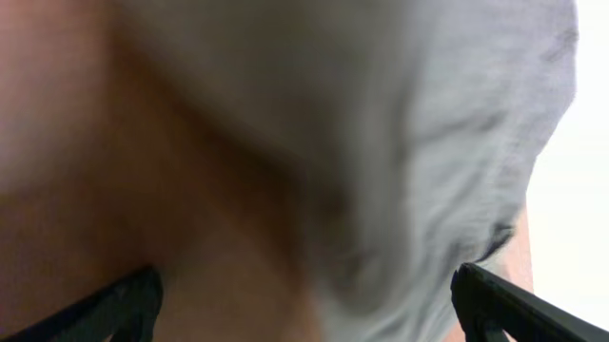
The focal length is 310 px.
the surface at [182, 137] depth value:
10.0 centimeters.
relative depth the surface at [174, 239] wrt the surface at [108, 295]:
3.1 centimeters.
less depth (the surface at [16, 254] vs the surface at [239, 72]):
The surface at [16, 254].
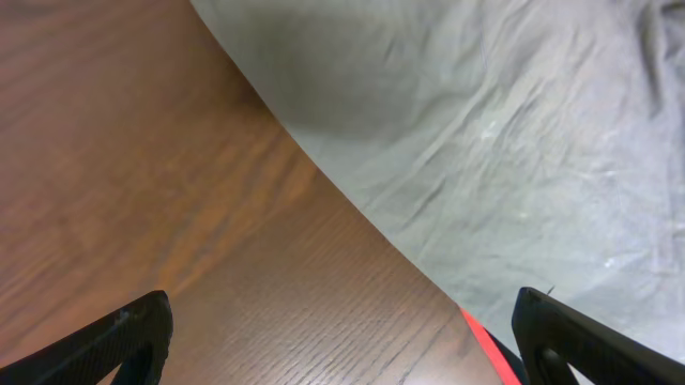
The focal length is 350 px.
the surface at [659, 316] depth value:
25.6 centimeters.
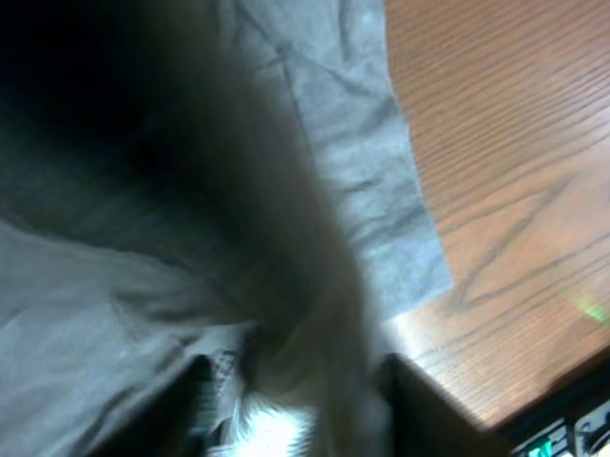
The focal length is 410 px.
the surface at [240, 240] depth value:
20.4 centimeters.
